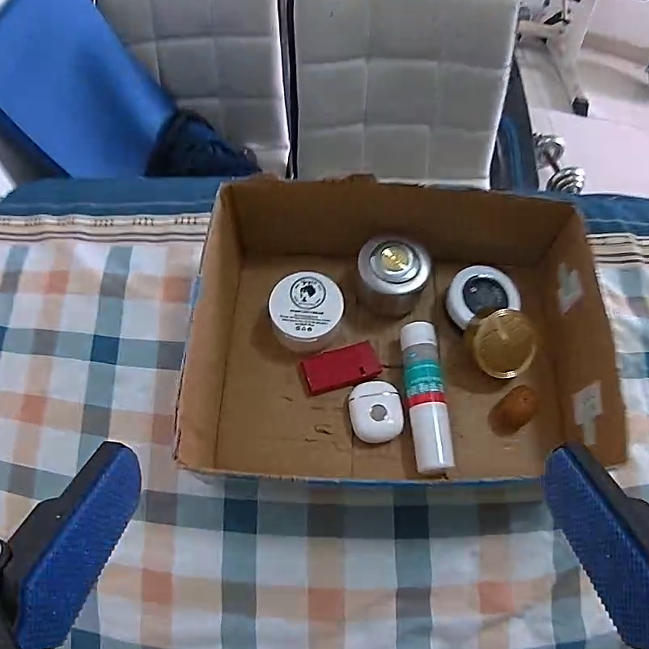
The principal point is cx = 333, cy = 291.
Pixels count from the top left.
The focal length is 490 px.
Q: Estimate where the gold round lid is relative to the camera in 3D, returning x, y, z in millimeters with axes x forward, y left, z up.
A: [430, -146, -40]
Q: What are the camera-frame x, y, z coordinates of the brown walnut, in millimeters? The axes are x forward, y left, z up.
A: [423, -160, -99]
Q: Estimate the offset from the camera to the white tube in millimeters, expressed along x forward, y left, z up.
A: [420, -76, -86]
